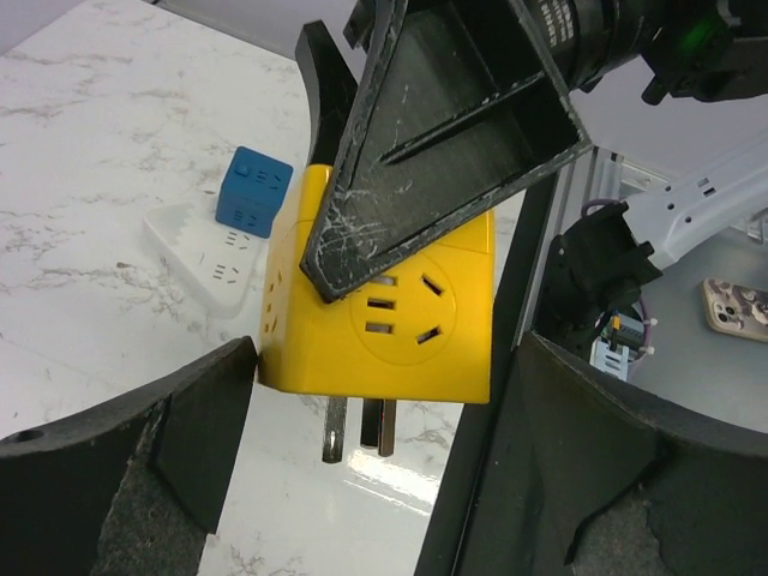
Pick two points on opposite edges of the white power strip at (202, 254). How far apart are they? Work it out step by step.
Real span ≈ 11.8 cm
Edges: (144, 219), (247, 281)
Span in pixels = sqrt((247 - 144)^2 + (281 - 219)^2) = 120 px
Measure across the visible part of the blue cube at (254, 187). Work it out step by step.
Real span ≈ 7.8 cm
Edges: (239, 228), (266, 156)
Span in pixels = sqrt((266 - 239)^2 + (228 - 156)^2) = 77 px
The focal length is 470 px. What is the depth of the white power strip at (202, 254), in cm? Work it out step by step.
Distance from the camera = focal length * real span / span in pixels = 470 * 11.8 / 120 = 46.2 cm
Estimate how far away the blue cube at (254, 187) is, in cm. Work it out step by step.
Distance from the camera = focal length * real span / span in pixels = 470 * 7.8 / 77 = 47.6 cm
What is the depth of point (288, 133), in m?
0.621
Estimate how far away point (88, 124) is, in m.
0.572
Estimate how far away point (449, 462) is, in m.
0.451
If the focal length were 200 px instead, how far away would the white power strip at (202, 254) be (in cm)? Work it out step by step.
Distance from the camera = focal length * real span / span in pixels = 200 * 11.8 / 120 = 19.7 cm
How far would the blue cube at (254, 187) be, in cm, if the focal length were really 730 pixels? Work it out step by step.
Distance from the camera = focal length * real span / span in pixels = 730 * 7.8 / 77 = 73.9 cm
